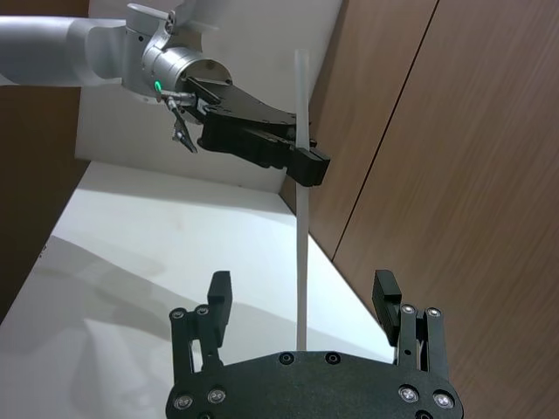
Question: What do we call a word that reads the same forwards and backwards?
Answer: It is called a palindrome.

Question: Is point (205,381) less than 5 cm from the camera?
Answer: No.

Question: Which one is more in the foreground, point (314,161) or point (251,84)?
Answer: Point (314,161).

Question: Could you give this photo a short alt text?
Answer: Robot arm holding a long white strip

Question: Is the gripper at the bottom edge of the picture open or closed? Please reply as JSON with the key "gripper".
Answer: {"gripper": "open"}

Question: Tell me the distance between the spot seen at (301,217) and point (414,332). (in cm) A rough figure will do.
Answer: ~10 cm.

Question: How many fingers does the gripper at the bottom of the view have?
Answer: Two fingers

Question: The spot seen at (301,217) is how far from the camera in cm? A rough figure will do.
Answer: ~22 cm.

